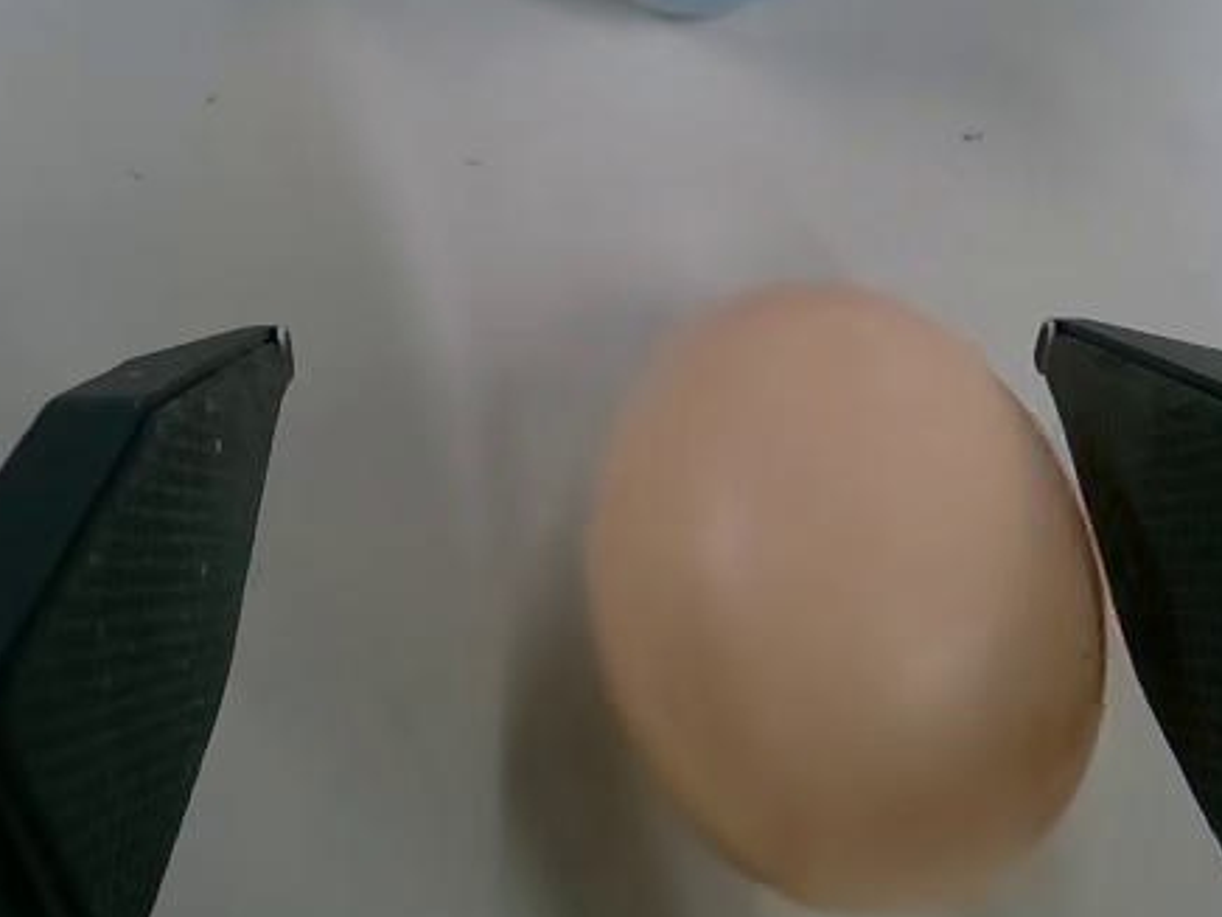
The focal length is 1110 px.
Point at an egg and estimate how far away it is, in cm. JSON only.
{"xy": [842, 579], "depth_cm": 7.8}
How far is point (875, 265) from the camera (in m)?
0.139
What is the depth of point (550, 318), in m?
0.135
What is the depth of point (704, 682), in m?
0.081
